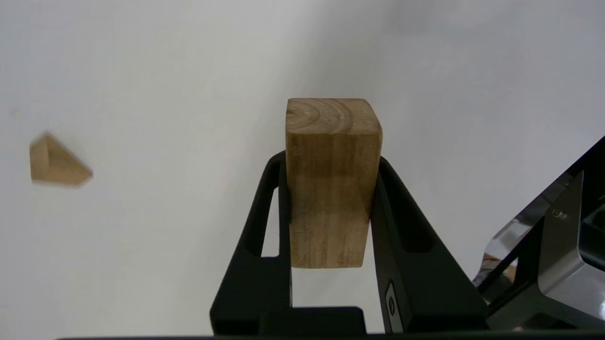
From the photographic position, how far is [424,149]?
0.24 meters

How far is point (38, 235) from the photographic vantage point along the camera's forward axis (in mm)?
308

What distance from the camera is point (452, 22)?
0.20 m

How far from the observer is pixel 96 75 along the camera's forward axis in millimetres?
223

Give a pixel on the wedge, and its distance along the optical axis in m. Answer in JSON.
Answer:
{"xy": [56, 163], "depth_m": 0.246}

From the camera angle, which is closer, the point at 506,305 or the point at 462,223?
the point at 462,223

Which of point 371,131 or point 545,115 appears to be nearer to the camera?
point 371,131

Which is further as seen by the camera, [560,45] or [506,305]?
[506,305]

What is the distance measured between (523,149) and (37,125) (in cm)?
39.0

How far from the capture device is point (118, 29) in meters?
0.21

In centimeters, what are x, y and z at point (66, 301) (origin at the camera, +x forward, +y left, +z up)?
(36.1, 28.7, -15.3)

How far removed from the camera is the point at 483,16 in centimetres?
19.3

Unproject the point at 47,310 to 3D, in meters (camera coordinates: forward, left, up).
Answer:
(0.370, 0.317, -0.167)

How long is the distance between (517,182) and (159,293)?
379 millimetres

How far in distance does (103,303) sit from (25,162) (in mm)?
189

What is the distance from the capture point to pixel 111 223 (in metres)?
0.29

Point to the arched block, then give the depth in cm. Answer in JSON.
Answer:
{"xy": [331, 180], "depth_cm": 10.4}

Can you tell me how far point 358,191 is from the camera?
107 millimetres

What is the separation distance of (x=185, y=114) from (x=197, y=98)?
17 millimetres
